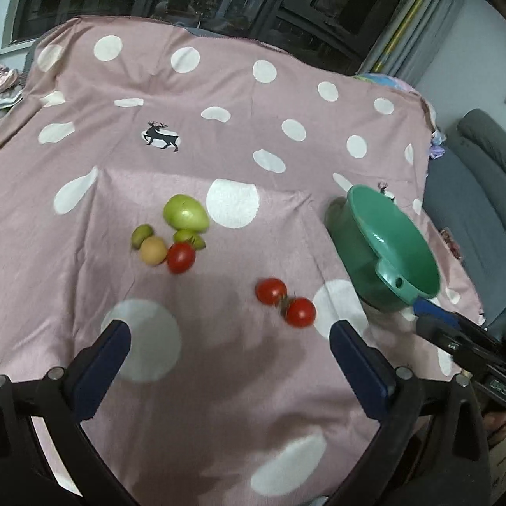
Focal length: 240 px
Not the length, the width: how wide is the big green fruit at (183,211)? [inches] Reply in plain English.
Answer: The breadth of the big green fruit at (183,211) is about 1.8 in.
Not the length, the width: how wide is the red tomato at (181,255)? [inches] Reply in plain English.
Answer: The breadth of the red tomato at (181,255) is about 1.0 in.
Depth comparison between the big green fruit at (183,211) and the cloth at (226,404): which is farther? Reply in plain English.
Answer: Between the big green fruit at (183,211) and the cloth at (226,404), the one lying at greater depth is the big green fruit.
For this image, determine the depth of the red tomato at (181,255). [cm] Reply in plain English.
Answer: From the viewpoint of this photo, the red tomato at (181,255) is 20.9 cm away.
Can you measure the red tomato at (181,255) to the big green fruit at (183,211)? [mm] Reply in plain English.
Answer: From the red tomato at (181,255) to the big green fruit at (183,211) it is 51 mm.
